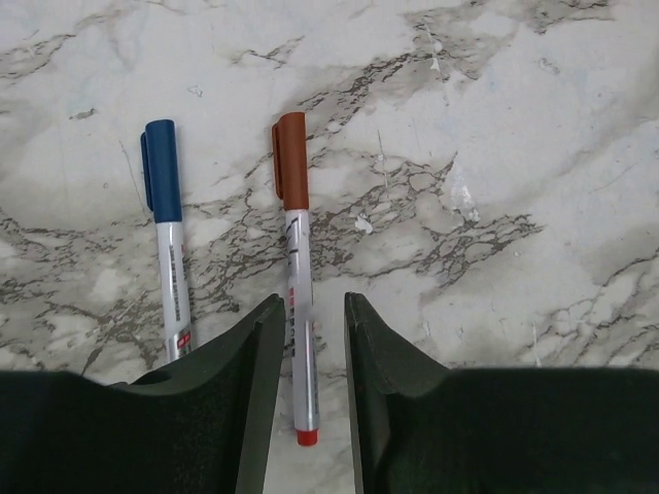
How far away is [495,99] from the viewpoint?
199mm

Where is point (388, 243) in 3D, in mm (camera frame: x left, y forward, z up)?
(-26, 188, 4)

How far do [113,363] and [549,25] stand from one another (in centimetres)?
26.2

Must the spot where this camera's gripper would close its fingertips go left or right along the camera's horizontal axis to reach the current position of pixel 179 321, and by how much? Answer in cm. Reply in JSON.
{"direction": "left", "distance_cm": 5.5}

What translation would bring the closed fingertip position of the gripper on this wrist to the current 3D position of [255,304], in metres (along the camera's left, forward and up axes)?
(0.027, 0.028, -0.004)

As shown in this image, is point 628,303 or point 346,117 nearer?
point 346,117

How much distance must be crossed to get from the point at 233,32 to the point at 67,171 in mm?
93

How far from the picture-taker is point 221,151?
0.176 metres

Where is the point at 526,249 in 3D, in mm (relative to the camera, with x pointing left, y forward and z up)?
(-96, 200, 1)

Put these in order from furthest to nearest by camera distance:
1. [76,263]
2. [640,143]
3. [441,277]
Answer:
1. [640,143]
2. [441,277]
3. [76,263]

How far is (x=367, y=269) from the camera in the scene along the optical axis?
18.6 cm

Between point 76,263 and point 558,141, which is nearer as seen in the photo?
point 76,263

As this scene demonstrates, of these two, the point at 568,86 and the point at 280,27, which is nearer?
the point at 280,27

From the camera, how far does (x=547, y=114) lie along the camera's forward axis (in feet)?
0.667

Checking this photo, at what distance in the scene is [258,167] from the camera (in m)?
0.178

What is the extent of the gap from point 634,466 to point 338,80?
0.603 ft

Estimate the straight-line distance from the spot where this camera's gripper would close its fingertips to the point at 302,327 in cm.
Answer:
2.8

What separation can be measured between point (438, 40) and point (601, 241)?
13.2cm

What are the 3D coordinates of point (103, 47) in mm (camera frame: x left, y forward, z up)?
(97, 169, 86)

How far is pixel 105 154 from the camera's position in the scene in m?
0.168

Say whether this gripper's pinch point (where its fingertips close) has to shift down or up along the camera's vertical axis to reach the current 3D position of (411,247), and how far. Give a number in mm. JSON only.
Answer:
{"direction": "up", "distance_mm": 21}

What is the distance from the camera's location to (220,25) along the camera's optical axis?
0.581ft

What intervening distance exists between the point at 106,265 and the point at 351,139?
0.391ft

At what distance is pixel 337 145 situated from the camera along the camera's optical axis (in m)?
0.185

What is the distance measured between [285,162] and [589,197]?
0.157 m

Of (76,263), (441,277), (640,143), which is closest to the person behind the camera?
(76,263)

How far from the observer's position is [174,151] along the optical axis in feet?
0.545
